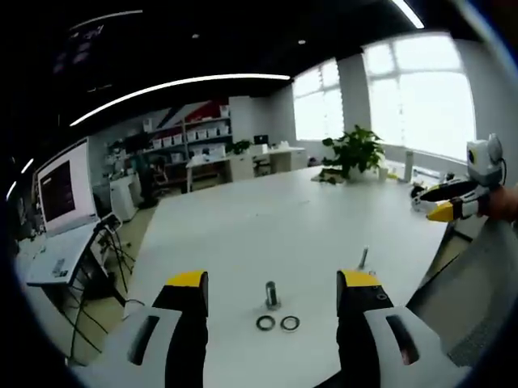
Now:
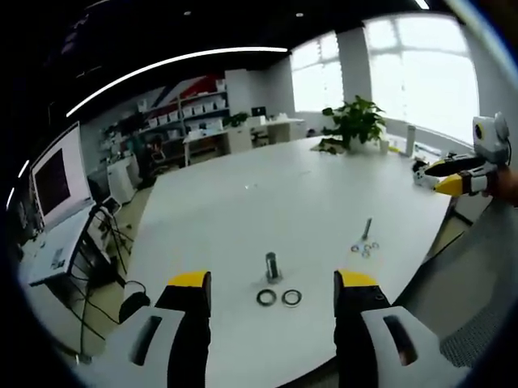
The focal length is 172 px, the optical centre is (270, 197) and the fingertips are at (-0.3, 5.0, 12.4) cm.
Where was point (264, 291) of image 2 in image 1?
[264, 317]
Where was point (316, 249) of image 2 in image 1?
[314, 277]
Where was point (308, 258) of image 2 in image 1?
[307, 286]
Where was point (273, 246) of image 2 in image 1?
[273, 275]
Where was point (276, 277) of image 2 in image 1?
[275, 304]
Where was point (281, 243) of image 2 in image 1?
[280, 272]
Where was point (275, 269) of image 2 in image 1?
[274, 297]
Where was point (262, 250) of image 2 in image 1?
[262, 279]
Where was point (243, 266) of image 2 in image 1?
[243, 293]
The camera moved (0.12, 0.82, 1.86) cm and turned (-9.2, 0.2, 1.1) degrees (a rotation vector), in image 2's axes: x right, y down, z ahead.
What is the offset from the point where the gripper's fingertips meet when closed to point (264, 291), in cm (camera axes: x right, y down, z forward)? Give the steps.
In image 1: (264, 317)
Lens distortion: too large to triangulate
Depth ≈ 27.9 cm
Right of the camera ≈ -1.0 cm
Down from the camera ≈ 17.1 cm
Offset = (right, down, depth) - fingertips = (-1.0, 17.1, 27.9) - (-0.3, 5.0, 12.4) = (-0.7, 12.1, 15.5) cm
Between the fingers? no
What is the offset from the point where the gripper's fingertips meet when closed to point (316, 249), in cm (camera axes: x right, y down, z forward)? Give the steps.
In image 1: (314, 277)
Lens distortion: small
Corrected for the turn = (314, 277) rotated by (9.2, -0.2, -1.1) degrees = (312, 245)
Shift in x = 312 - 316 = -4 px, too small to triangulate
Depth ≈ 35.5 cm
Right of the camera ≈ 10.0 cm
Down from the camera ≈ 11.4 cm
Offset = (right, down, depth) - fingertips = (10.0, 11.4, 35.5) - (-0.3, 5.0, 12.4) = (10.3, 6.4, 23.1) cm
Between the fingers? no
